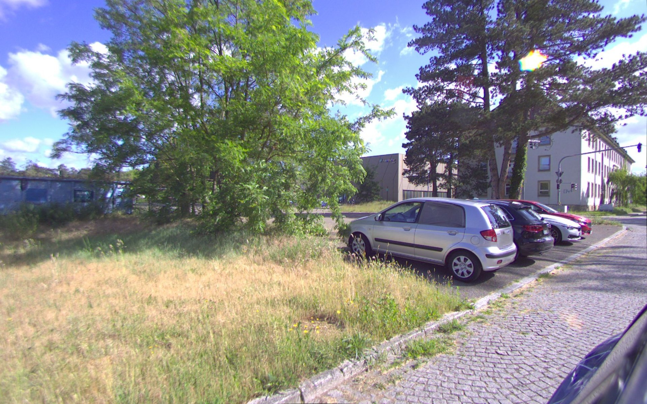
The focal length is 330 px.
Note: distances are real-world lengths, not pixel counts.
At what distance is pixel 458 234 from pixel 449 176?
1794 inches

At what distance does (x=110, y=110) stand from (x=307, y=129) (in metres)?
5.43

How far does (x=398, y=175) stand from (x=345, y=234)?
59.0 meters

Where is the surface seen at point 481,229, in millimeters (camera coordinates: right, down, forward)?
(2926, 547, 6044)

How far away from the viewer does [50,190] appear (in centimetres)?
1322

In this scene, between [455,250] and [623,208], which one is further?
[623,208]

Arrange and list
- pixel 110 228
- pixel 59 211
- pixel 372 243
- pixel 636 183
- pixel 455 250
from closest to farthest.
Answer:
1. pixel 455 250
2. pixel 372 243
3. pixel 110 228
4. pixel 59 211
5. pixel 636 183

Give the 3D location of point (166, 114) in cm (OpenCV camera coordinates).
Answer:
(-365, -193, 798)

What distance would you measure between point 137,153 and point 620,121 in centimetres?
2395

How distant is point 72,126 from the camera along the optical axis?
11.7 metres

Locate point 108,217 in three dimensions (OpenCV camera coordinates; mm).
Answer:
(-7850, 700, 12444)

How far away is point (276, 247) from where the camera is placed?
7.36 meters

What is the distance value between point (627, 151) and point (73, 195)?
9642cm

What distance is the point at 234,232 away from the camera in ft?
27.4

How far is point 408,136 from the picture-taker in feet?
188

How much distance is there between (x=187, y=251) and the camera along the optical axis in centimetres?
717

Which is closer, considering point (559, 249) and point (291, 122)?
point (291, 122)

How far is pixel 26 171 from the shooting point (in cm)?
1429

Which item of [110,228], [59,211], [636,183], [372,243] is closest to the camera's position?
[372,243]

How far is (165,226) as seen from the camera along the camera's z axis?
939cm

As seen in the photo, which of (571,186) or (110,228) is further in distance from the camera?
(571,186)

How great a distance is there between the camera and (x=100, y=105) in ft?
29.3

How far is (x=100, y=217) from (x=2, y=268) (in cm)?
631
